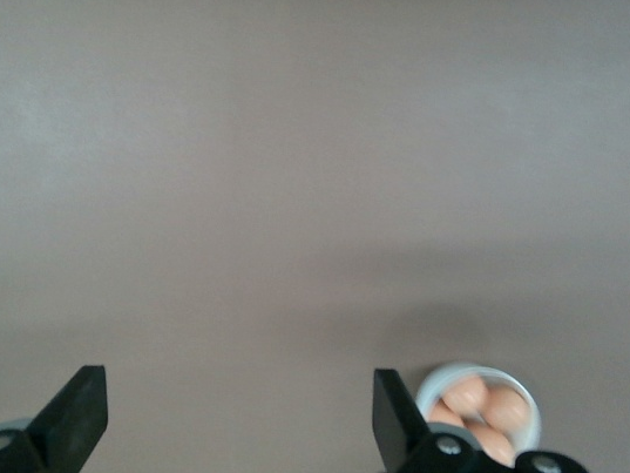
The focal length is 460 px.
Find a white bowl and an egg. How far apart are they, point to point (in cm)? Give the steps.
White bowl: pixel (525, 439), depth ≈ 44.4 cm
Egg: pixel (465, 398), depth ≈ 43.3 cm
Difference across the image ≈ 7.9 cm
Depth difference = 44.4 - 43.3 = 1.1 cm
Total distance = sqrt(difference across the image^2 + depth difference^2) = sqrt(7.9^2 + 1.1^2) = 8.0 cm
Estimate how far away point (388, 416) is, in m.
0.127
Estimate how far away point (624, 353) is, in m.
0.485
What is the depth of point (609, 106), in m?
0.464
